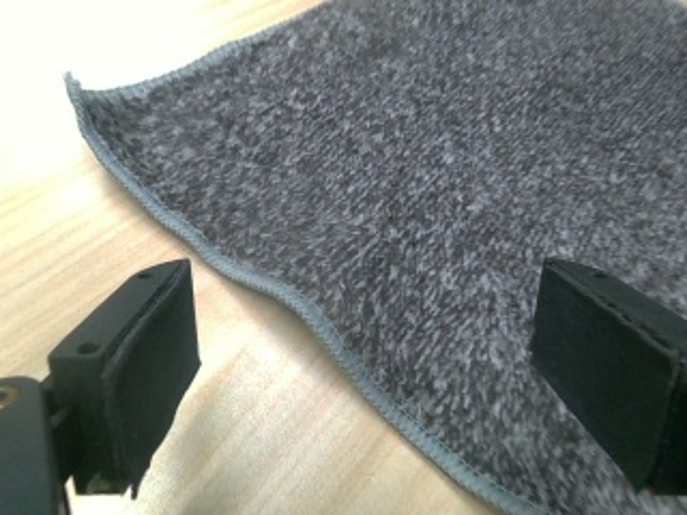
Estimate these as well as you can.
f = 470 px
Prompt: What depth would a depth sensor at the camera report for the cloth at (464, 162), in inches? Just the number.
Response: 6.9

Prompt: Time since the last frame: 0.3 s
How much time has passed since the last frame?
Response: 0.3 s

Prompt: Give me the depth of pixel (170, 249). Answer in inches. Just the number.
Response: 5.6

Prompt: Do you think pixel (497, 355) or pixel (447, 183) is closer to the camera?
Response: pixel (497, 355)

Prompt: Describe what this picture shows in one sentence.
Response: A dark grey, speckled piece of fabric with a stitched grey edge lies on a light wooden surface, with black gripper fingers visible on both sides.

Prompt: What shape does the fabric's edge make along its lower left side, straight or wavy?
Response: Wavy

Prompt: What distance separates pixel (432, 93) from the camera, in inches? Just the number.
Response: 7.6

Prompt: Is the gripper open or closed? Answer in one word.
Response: Open

